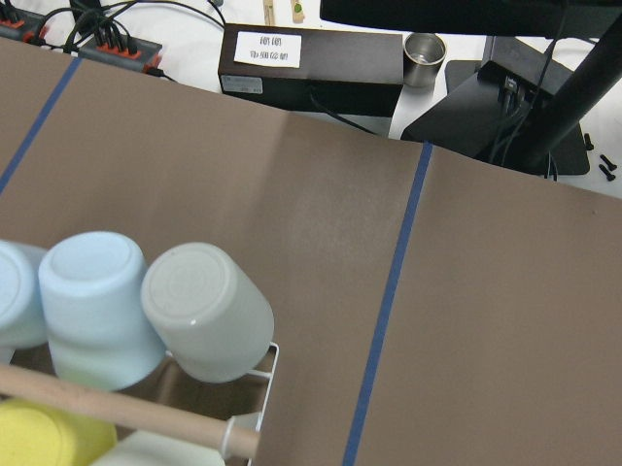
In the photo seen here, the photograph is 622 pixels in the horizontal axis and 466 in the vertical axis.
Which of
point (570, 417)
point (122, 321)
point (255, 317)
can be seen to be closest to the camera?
point (122, 321)

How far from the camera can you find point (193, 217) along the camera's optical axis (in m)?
0.44

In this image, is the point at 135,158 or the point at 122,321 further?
the point at 135,158

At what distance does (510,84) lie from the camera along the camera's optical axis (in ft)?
1.85

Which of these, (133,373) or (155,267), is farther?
(133,373)

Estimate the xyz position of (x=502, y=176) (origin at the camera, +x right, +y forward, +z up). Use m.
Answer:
(0.196, 0.462, 0.057)

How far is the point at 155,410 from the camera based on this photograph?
22.2 centimetres

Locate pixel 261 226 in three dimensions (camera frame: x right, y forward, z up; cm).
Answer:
(-4.9, 43.9, 0.5)

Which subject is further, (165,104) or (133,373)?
(165,104)

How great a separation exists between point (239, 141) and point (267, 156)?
0.114ft

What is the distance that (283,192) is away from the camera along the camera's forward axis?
0.45 metres

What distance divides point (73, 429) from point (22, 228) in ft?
0.88

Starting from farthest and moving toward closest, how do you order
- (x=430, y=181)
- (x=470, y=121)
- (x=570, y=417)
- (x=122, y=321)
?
(x=470, y=121) → (x=430, y=181) → (x=570, y=417) → (x=122, y=321)

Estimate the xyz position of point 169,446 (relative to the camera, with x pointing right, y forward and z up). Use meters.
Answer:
(-0.083, 0.262, -0.125)

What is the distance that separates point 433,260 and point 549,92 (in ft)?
1.01

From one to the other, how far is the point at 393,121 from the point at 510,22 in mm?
180

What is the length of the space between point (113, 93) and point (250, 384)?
339mm

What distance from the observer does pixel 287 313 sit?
411mm

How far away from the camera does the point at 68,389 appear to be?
22.3 centimetres

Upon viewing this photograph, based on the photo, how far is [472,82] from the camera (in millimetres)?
574

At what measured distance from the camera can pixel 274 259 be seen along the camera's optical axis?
0.43m

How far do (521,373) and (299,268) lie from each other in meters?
0.22

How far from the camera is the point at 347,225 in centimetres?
44.2
